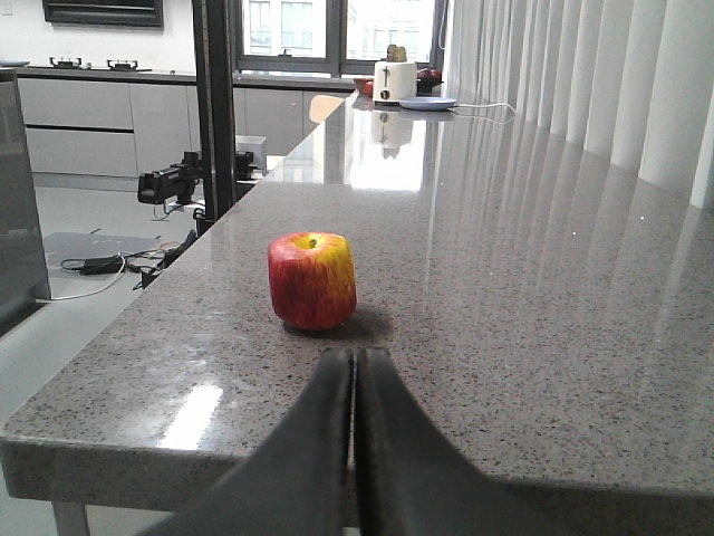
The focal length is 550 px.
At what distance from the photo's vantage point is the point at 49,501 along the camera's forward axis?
29.9 centimetres

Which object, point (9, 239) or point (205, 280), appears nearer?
point (205, 280)

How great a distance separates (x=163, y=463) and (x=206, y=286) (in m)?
0.21

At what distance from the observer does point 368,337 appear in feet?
1.32

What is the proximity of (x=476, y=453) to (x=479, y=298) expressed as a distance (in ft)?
0.66

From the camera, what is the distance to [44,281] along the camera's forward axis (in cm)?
240.0

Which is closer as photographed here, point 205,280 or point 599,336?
point 599,336

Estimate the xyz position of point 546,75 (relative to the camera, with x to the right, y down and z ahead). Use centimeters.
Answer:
(56.0, -52.5, 168.3)

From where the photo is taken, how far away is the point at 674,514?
0.27m

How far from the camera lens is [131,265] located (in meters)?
2.84

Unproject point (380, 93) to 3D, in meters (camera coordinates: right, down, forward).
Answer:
(0.084, -0.644, 2.290)

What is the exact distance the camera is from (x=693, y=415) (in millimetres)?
329

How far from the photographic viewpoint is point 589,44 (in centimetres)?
134.8

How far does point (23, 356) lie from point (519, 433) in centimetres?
214.5

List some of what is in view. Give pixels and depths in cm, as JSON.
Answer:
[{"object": "speckled grey stone tabletop", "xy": [536, 280], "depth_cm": 52.1}]

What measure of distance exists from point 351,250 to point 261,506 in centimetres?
52.3

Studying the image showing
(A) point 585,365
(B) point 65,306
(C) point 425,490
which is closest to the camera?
(C) point 425,490

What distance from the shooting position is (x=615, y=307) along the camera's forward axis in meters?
0.47
